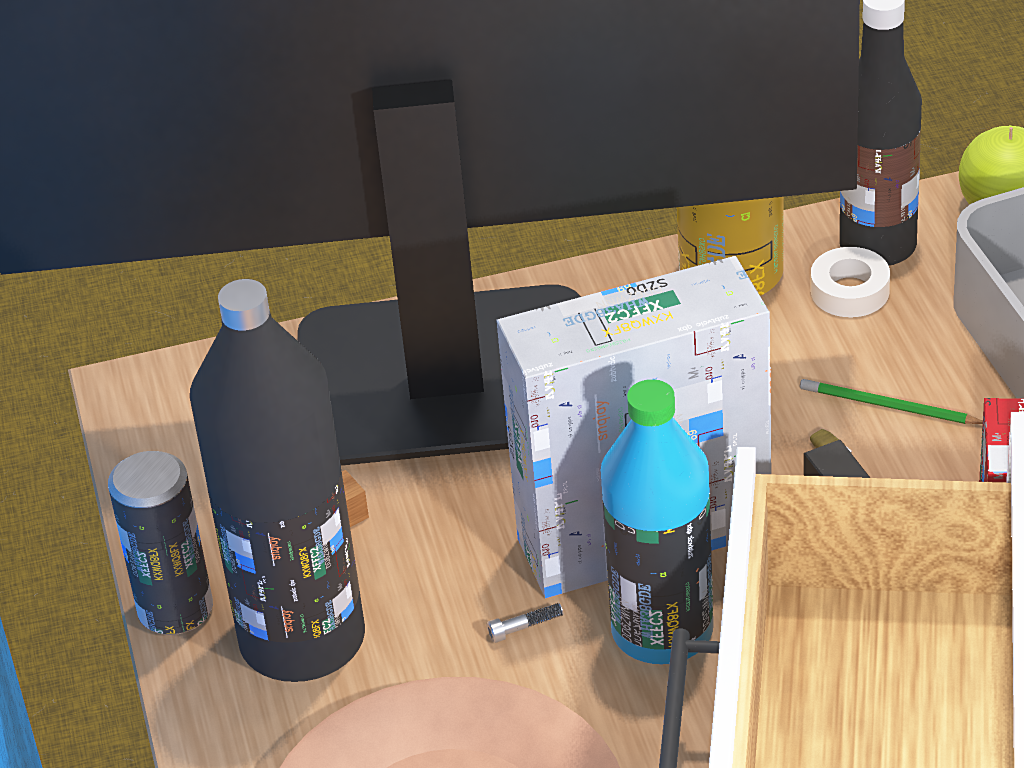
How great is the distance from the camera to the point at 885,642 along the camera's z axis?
1935mm

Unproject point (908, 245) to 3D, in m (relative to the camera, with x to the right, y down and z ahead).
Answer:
(0.305, -0.107, 2.236)

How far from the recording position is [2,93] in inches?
77.48

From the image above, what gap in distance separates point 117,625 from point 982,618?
1448mm

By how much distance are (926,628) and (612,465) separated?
251mm

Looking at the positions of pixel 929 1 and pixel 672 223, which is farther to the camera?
pixel 929 1

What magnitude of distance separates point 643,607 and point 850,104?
1.275 ft

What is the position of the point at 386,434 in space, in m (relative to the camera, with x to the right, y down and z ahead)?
(-0.092, 0.037, 2.126)

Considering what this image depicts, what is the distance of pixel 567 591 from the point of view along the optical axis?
79.18 inches

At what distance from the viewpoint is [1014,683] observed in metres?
1.720

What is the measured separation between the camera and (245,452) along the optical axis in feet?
5.976

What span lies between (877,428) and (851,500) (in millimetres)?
205

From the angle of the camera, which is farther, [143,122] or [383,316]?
[383,316]

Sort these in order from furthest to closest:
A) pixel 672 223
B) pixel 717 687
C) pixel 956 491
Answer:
pixel 672 223 > pixel 956 491 > pixel 717 687

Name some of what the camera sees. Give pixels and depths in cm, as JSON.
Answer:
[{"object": "bolt", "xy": [521, 622], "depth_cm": 197.9}]

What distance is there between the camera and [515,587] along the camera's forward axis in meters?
2.019

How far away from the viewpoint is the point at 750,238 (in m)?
2.172

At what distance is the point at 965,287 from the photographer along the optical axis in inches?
85.00
